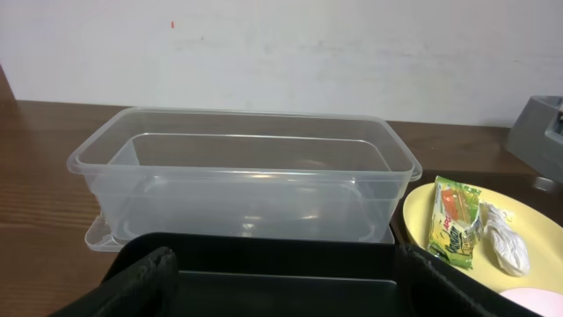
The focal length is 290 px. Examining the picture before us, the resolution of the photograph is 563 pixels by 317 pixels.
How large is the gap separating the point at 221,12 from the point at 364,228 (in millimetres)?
446

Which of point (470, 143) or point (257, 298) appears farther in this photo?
point (470, 143)

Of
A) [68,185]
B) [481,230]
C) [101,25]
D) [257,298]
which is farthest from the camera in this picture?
[101,25]

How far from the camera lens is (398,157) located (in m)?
0.293

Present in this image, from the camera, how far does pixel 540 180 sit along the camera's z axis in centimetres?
43.2

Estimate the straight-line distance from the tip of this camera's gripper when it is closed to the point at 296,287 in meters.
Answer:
0.191

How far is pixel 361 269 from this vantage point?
27.3cm

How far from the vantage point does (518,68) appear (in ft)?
1.869

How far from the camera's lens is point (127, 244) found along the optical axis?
0.828ft

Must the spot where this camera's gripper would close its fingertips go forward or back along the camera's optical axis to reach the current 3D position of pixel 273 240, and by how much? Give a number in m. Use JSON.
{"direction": "forward", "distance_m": 0.170}

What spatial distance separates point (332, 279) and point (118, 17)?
0.570 m

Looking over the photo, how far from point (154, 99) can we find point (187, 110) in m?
0.290

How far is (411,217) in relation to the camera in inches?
13.27

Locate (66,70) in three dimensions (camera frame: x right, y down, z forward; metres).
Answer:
(-0.437, -0.179, 0.569)

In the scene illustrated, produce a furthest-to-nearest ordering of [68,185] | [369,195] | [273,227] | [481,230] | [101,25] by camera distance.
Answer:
[101,25] → [68,185] → [481,230] → [273,227] → [369,195]

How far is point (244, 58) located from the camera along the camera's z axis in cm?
55.7

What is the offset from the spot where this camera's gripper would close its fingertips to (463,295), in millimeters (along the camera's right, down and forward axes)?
(40, -4, -34)

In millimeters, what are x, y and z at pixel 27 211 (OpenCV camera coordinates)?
(-302, 62, 334)

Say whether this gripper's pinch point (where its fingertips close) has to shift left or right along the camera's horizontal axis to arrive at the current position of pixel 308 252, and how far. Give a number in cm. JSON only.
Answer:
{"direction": "right", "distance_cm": 2.4}

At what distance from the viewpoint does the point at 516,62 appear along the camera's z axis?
0.565 meters

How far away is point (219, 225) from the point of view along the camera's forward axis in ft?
0.961

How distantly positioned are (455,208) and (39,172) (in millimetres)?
563

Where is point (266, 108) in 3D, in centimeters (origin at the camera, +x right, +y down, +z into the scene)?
(-3.5, -10.7, 60.9)

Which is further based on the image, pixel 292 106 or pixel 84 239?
pixel 292 106

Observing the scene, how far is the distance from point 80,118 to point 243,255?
19.19 inches

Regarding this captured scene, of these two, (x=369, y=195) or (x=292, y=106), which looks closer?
(x=369, y=195)

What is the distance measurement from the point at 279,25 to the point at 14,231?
485 mm
